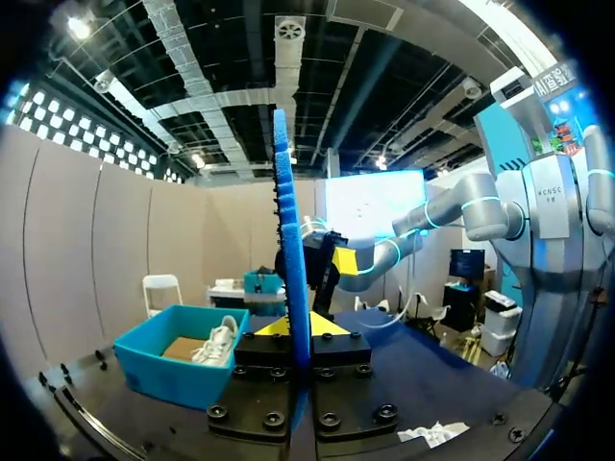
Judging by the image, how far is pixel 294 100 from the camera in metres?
3.87

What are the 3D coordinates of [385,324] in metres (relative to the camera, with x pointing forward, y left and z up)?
(0.811, -0.364, -0.403)

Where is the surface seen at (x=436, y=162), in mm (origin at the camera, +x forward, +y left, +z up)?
(5669, -4555, 2526)

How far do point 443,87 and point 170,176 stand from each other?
8.47 metres

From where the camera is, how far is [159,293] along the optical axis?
6.291 ft

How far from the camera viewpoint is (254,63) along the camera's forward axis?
9.506 ft

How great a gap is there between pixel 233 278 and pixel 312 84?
4.27 m

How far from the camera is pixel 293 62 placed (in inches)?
107.89

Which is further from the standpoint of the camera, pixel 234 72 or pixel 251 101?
pixel 251 101

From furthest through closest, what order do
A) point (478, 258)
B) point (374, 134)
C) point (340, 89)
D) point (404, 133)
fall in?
1. point (374, 134)
2. point (404, 133)
3. point (340, 89)
4. point (478, 258)

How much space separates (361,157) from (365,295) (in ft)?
17.45

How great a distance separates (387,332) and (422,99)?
5.14 m

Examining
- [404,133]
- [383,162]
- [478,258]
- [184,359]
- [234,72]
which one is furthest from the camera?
[383,162]

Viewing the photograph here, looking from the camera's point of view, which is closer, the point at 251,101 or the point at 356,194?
the point at 356,194

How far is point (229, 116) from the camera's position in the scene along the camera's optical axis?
451.0 cm

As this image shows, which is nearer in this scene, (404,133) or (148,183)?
(148,183)

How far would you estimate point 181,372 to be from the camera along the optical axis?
10.86 inches

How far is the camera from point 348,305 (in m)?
2.12

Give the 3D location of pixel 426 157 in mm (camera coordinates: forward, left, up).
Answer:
(5402, -3903, 2510)

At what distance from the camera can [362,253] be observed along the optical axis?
0.47 metres

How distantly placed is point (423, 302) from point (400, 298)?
0.37 metres

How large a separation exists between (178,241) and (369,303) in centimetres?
241.1

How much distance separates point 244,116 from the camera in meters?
4.68
